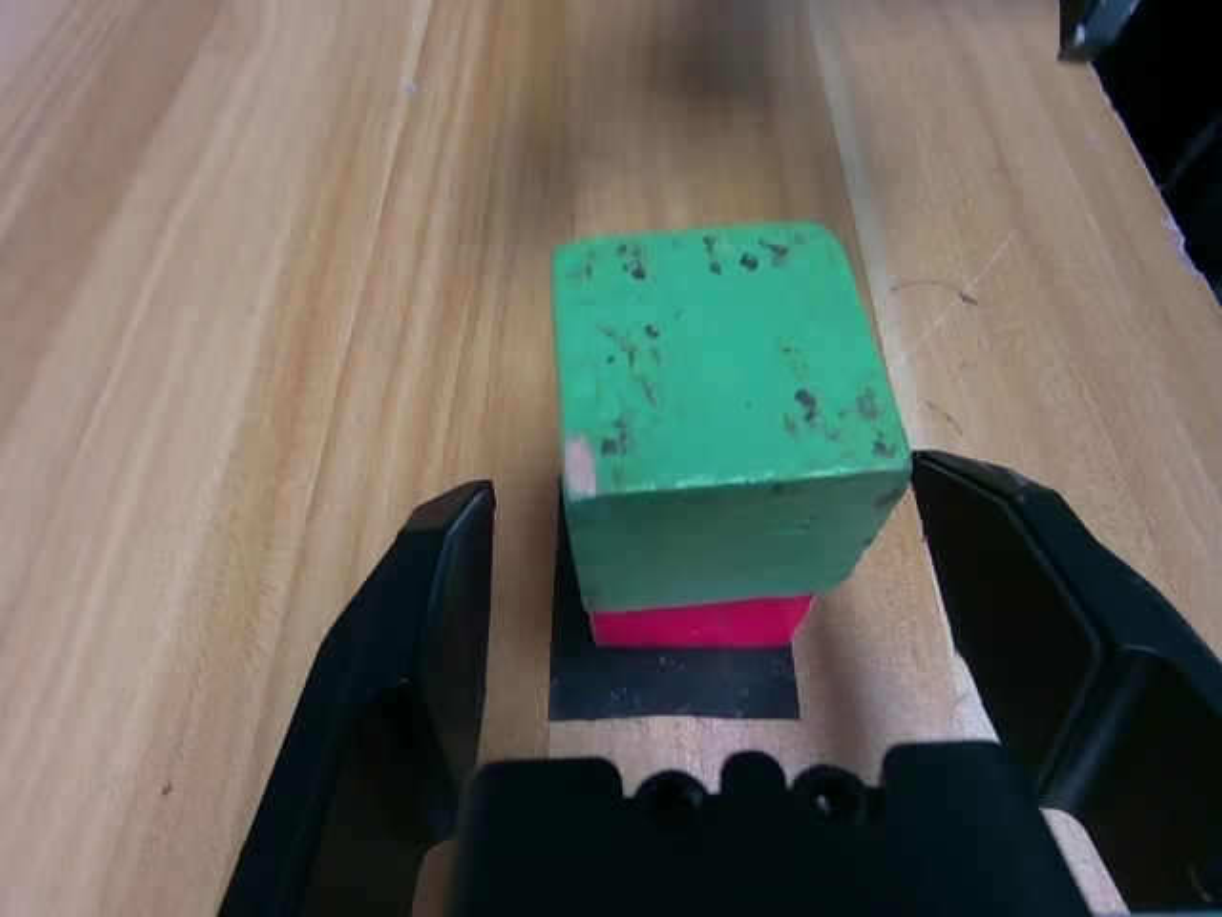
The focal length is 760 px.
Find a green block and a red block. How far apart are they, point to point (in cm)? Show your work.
Green block: at (736, 447), depth: about 8.8 cm
Red block: at (753, 621), depth: about 14.0 cm
Gap across the image: about 3.4 cm
Depth gap = 14.0 - 8.8 = 5.2 cm
Distance = sqrt(gap across the image^2 + depth gap^2) = sqrt(3.4^2 + 5.2^2) = 6.2 cm
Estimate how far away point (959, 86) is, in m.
0.25
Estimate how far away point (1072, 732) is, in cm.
8.1
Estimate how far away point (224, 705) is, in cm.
15.1
